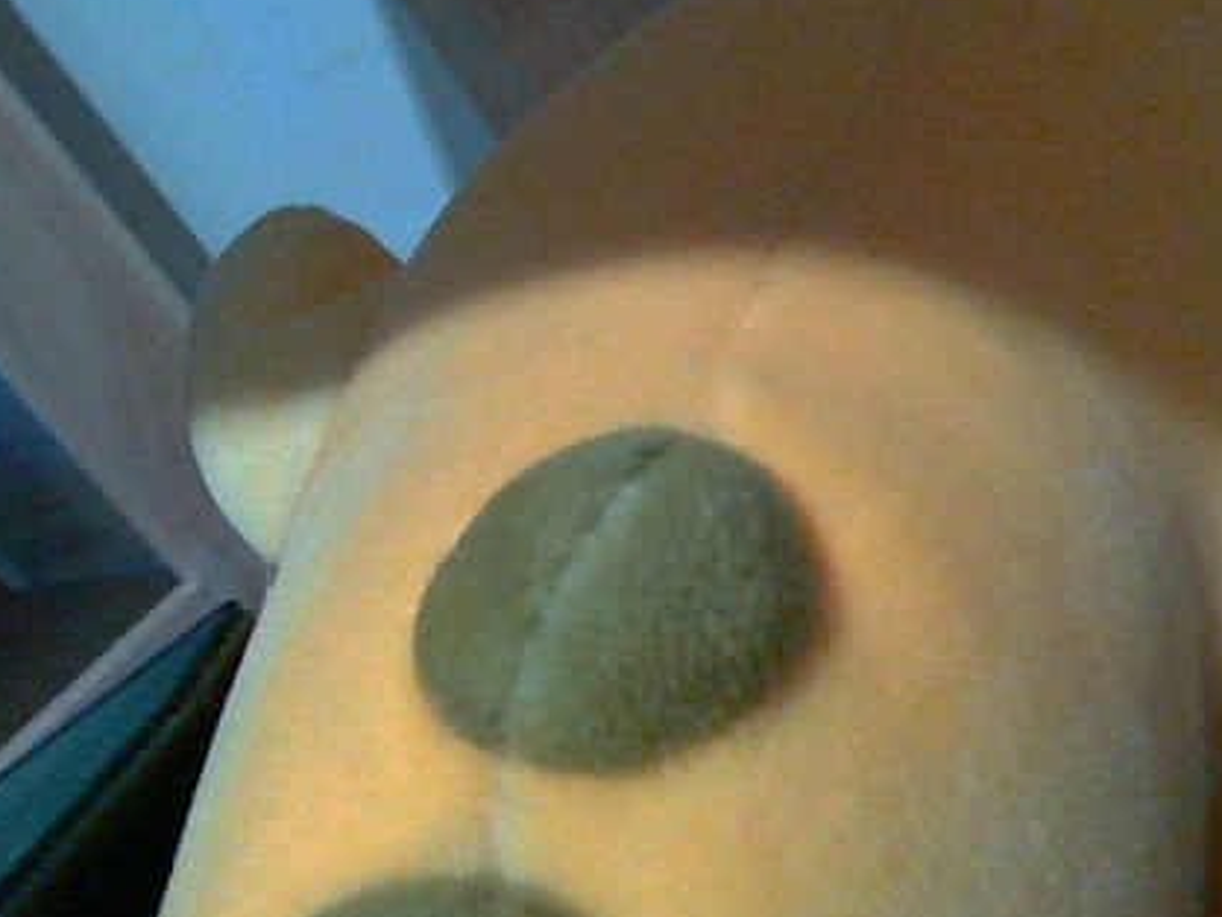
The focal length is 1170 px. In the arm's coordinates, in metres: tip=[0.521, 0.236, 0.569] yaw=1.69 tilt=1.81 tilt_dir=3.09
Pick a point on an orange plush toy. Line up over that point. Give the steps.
Orange plush toy: pixel (936, 405)
Where the gripper would land: (733, 648)
Gap right in the picture ≈ 0.024 m
Gap up in the picture ≈ -0.022 m (measured parallel to the ground, though from here the point appears above the landing spot)
Picture right, in the arm's axes = (cos(yaw), sin(yaw)) = (cos(1.69), sin(1.69)) = (-0.119, 0.993)
Picture up, in the arm's axes = (-sin(yaw), cos(yaw)) = (-0.993, -0.119)
Move = gap right · picture right + gap up · picture up = 0.024 · (-0.119, 0.993) + (-0.022) · (-0.993, -0.119) = (0.019, 0.026) m
Target = tip + move = (0.521, 0.236) + (0.019, 0.026) = (0.540, 0.262) m
Length of the move = √(0.019² + 0.026²) = 0.032 m
Lined up before moving (within 0.02 m)? 0.032 ≥ 0.02, so no
